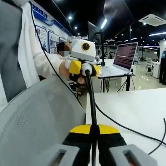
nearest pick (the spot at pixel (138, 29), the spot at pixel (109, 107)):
The spot at pixel (109, 107)
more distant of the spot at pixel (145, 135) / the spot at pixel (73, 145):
The spot at pixel (145, 135)
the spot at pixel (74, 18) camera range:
3.270 metres
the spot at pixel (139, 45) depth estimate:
4.356 metres
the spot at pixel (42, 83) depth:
0.279 metres
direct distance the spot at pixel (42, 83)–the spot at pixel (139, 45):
6.043 metres
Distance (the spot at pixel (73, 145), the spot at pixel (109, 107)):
0.439 metres
